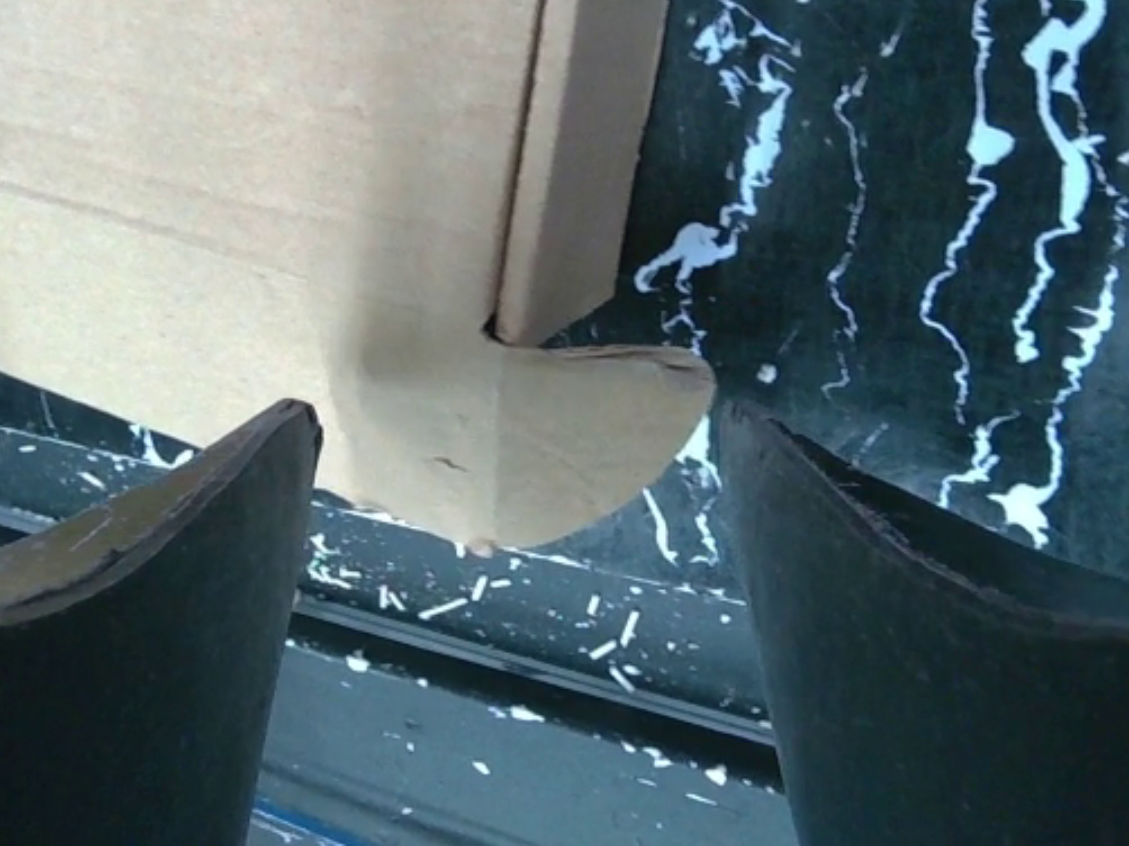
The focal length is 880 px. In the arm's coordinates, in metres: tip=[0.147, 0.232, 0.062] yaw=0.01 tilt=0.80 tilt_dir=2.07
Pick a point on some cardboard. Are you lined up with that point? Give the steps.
Cardboard: pixel (239, 79)
Going straight down, the gripper lands at: (522, 428)
Gap right in the image ≈ -0.049 m
Gap up in the image ≈ 0.058 m
Image right, in the arm's axes = (cos(yaw), sin(yaw)) = (cos(0.01), sin(0.01)) = (1.000, 0.010)
Image up, in the arm's axes = (-sin(yaw), cos(yaw)) = (-0.010, 1.000)
Move = gap right * image right + gap up * image up = -0.049 * (1.000, 0.010) + 0.058 * (-0.010, 1.000) = (-0.050, 0.058) m
Target = tip + move = (0.147, 0.232) + (-0.050, 0.058) = (0.097, 0.290) m
Distance to move = sqrt((-0.050)^2 + 0.058^2) = 0.077 m
Lined up (within 0.02 m)? 0.077 >= 0.02, so no
